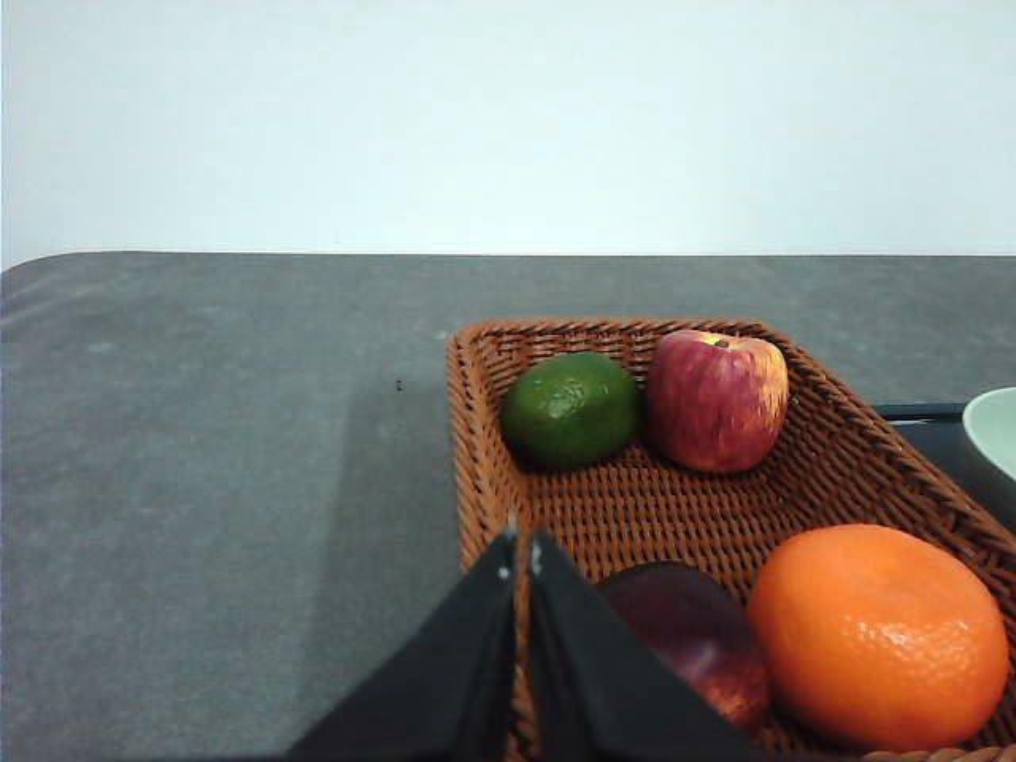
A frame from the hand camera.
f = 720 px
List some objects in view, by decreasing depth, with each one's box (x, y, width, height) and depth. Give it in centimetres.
black tray: [876, 403, 140, 130], 44.6 cm
red apple: [646, 330, 143, 143], 34.4 cm
brown wicker basket: [448, 318, 568, 444], 34.1 cm
orange fruit: [748, 524, 262, 228], 21.2 cm
red apple: [598, 562, 174, 171], 20.9 cm

